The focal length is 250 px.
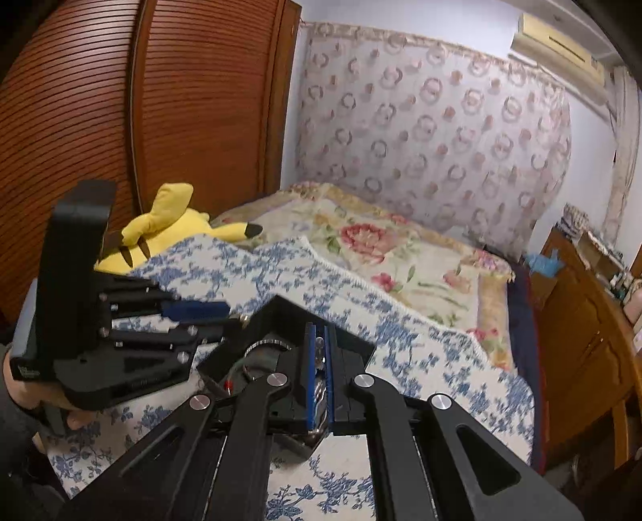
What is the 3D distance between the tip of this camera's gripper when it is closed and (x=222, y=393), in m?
0.13

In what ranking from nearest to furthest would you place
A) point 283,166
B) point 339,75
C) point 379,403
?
1. point 379,403
2. point 339,75
3. point 283,166

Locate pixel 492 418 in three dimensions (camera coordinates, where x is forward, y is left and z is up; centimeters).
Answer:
(21.7, -22.2, -19.2)

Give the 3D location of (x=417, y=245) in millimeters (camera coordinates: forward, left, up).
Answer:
(1116, -469, 121)

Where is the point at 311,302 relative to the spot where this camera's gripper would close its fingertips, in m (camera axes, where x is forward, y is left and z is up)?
(0.228, 0.014, -0.010)

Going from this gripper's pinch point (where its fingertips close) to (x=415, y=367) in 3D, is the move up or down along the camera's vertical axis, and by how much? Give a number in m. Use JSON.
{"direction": "down", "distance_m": 0.089}

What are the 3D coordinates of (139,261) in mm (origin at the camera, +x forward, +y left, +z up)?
(516, 466, 24)

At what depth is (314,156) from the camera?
6.763ft

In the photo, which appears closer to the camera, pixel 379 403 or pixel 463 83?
pixel 379 403

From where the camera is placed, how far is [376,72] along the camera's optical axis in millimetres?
1432

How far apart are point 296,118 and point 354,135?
0.57m

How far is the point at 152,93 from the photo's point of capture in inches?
20.31

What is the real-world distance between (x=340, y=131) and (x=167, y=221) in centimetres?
173.4

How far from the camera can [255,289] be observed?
36.2cm

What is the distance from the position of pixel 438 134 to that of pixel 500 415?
74.11 inches

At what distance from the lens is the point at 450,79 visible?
121.1 cm

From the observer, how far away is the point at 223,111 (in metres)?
0.84

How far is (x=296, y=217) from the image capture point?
3.636 ft

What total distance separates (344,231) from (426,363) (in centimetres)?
87.6

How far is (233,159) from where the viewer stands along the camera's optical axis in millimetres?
1038

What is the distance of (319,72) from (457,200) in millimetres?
1571

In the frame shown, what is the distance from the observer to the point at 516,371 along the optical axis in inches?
22.10

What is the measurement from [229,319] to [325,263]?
68.9 cm

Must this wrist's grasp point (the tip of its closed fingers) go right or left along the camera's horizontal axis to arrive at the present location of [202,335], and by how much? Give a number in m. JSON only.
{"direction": "left", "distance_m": 0.083}

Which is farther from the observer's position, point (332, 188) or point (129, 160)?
point (332, 188)

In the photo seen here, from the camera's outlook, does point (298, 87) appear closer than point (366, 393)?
No

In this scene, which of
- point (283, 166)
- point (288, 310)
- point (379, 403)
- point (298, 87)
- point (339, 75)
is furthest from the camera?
point (283, 166)
